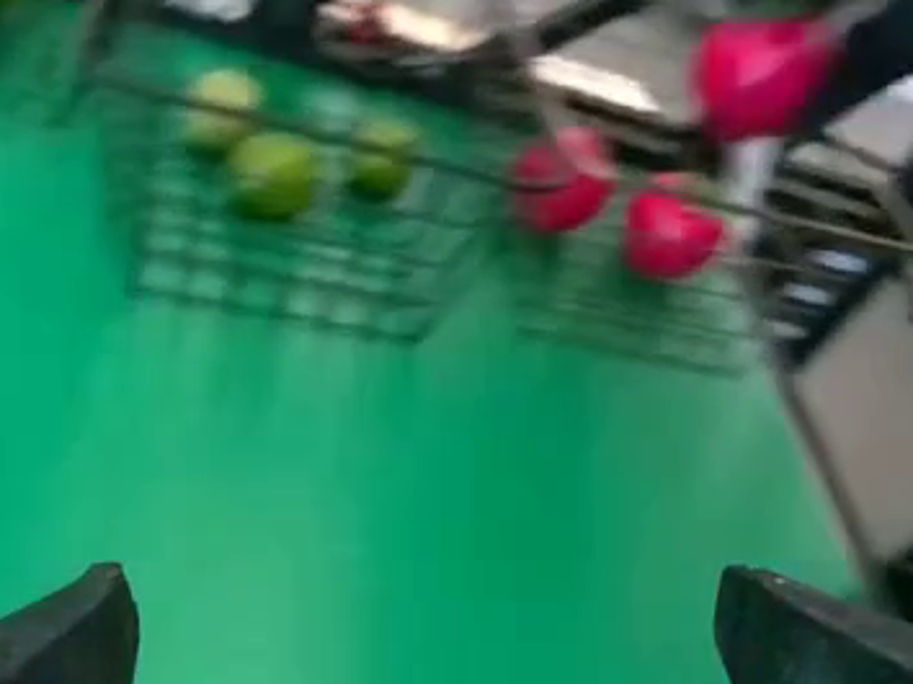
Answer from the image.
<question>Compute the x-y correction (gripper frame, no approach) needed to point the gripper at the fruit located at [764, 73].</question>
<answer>right 189 millimetres / up 93 millimetres</answer>
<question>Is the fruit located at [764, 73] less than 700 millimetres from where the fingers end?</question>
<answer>yes</answer>
